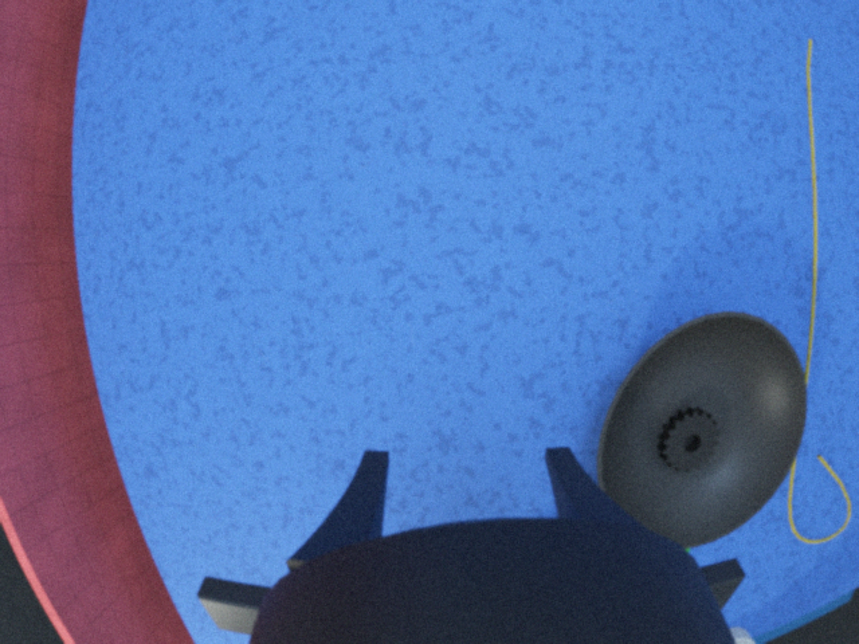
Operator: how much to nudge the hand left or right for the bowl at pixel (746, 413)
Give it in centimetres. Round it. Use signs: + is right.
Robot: 21
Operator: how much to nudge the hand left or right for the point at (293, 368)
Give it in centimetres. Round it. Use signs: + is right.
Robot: -10
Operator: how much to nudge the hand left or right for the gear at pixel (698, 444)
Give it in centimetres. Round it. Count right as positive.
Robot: 17
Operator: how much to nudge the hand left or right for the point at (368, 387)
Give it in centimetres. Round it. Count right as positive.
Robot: -5
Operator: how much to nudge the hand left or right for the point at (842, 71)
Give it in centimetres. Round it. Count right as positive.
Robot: 34
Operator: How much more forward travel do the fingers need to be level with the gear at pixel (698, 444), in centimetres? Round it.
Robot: 11
